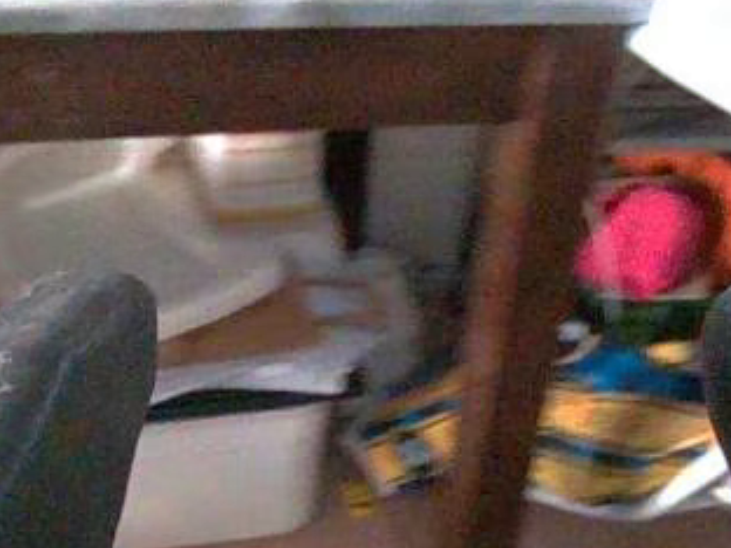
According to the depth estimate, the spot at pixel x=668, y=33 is 24.6 inches from the camera.
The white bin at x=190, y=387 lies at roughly 38.5 inches from the camera.
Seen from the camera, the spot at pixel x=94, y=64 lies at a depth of 22.2 inches.
